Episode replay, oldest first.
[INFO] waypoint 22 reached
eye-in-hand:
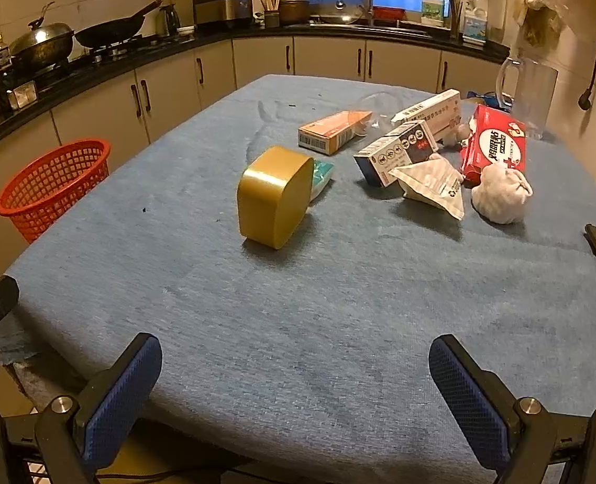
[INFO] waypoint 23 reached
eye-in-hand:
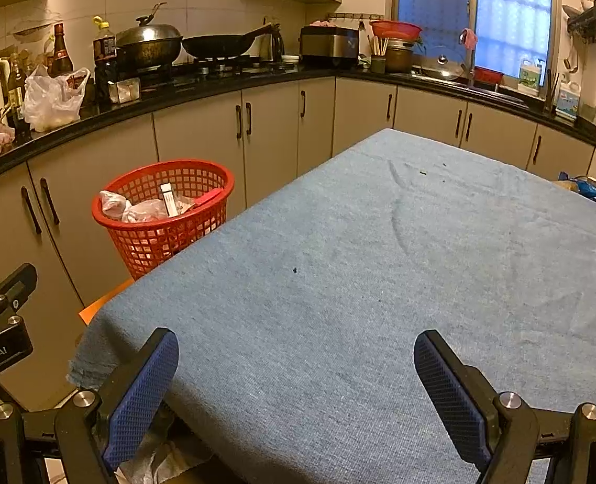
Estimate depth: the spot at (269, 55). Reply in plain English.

As far as I can tell, the spot at (269, 55) is 67.3 in from the camera.

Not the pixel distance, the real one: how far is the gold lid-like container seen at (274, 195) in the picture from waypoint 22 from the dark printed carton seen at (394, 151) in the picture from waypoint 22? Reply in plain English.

distance from the gold lid-like container seen at (274, 195) in the picture from waypoint 22 to the dark printed carton seen at (394, 151) in the picture from waypoint 22 is roughly 5.7 in

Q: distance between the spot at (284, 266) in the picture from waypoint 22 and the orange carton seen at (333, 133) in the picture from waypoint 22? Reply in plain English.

In the real scene, the spot at (284, 266) in the picture from waypoint 22 and the orange carton seen at (333, 133) in the picture from waypoint 22 are separated by 8.0 in, point to point.

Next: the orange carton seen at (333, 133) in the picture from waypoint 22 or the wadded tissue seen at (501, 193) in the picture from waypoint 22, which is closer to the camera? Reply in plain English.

Of the orange carton seen at (333, 133) in the picture from waypoint 22 and the wadded tissue seen at (501, 193) in the picture from waypoint 22, the shallower in depth is the wadded tissue.

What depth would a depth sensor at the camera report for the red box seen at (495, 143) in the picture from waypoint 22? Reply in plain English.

The red box seen at (495, 143) in the picture from waypoint 22 appears at a camera distance of 12.7 in.

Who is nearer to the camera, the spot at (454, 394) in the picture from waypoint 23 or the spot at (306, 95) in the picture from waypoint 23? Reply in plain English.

Comparing how far the spot at (454, 394) in the picture from waypoint 23 and the spot at (306, 95) in the picture from waypoint 23 are from the camera, the nearer is the spot at (454, 394) in the picture from waypoint 23.

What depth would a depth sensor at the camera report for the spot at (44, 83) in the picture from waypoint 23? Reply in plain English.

The camera sees the spot at (44, 83) in the picture from waypoint 23 at a depth of 22.3 in.

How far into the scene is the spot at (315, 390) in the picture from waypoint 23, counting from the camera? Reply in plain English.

The spot at (315, 390) in the picture from waypoint 23 is at a depth of 7.4 in.

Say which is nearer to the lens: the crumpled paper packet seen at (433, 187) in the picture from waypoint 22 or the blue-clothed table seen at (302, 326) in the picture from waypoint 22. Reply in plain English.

Of the crumpled paper packet seen at (433, 187) in the picture from waypoint 22 and the blue-clothed table seen at (302, 326) in the picture from waypoint 22, the lower depth value goes to the blue-clothed table.

